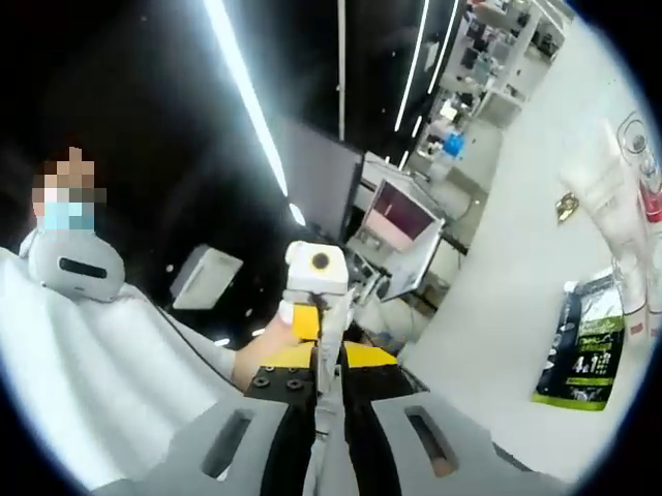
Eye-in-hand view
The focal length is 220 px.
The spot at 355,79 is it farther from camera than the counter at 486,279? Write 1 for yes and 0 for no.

1

